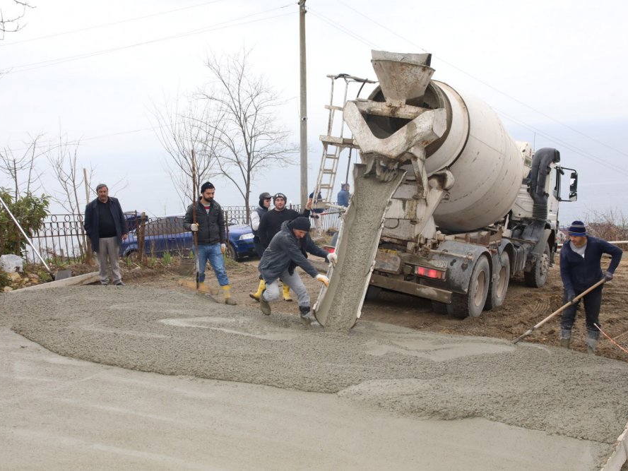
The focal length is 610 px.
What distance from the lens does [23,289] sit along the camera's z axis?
9.33m

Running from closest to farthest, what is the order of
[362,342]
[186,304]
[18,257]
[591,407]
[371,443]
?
[371,443]
[591,407]
[362,342]
[186,304]
[18,257]

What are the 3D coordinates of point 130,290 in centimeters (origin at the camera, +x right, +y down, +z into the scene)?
(-272, 81, 898)

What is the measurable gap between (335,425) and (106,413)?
166cm

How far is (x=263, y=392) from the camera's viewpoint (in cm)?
495

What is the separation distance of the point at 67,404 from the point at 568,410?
3.86 m

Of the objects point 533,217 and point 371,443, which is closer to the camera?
point 371,443

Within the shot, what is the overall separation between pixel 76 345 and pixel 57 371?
2.25 ft

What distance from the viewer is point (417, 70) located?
8.01 m

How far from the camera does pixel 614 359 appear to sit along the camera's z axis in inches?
269

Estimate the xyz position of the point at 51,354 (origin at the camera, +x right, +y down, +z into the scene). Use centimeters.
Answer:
(-252, 115, 584)

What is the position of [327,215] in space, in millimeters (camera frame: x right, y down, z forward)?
(500, -738, 22740)

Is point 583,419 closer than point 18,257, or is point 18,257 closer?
point 583,419

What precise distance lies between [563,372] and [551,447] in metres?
1.74

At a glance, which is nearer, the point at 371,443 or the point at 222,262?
the point at 371,443

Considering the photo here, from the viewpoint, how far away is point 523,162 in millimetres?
10994

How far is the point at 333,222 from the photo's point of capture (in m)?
23.4

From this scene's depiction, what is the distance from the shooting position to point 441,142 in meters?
8.58

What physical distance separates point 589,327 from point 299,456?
4.74 m

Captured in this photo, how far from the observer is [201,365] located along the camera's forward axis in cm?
544

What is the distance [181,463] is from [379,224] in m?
5.09

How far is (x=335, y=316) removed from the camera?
766 cm

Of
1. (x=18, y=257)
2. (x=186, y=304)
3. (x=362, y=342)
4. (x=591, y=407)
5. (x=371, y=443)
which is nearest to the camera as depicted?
(x=371, y=443)
